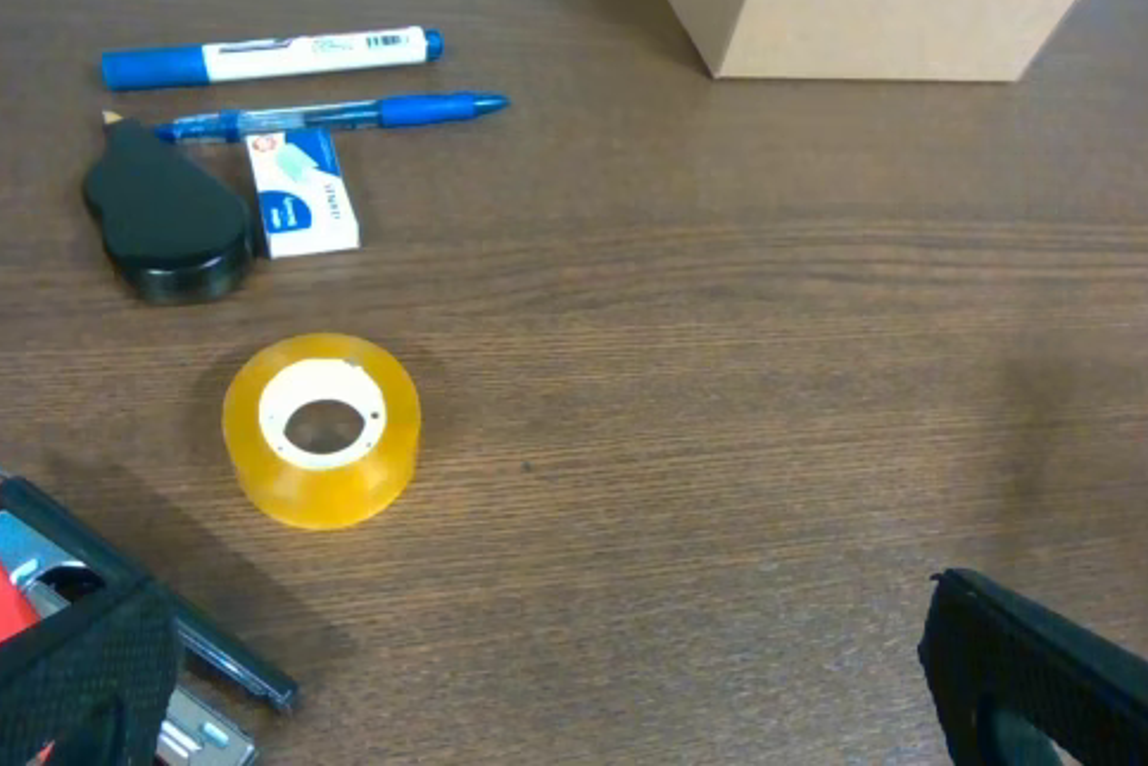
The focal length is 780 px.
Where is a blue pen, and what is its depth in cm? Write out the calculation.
Pixel: (424, 110)
Edges: (155, 132), (506, 103)
Apparent span = √((506 − 155)² + (132 − 103)²) = 352 px
Physical span ≈ 13.9 cm
Distance from the camera = focal length × physical span ÷ apparent span = 780 × 13.9 ÷ 352 = 30.8 cm
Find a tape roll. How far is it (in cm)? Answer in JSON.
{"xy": [317, 491], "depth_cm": 20.6}
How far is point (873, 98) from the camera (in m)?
0.402
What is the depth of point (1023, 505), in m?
0.262
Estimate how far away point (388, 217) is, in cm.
29.4
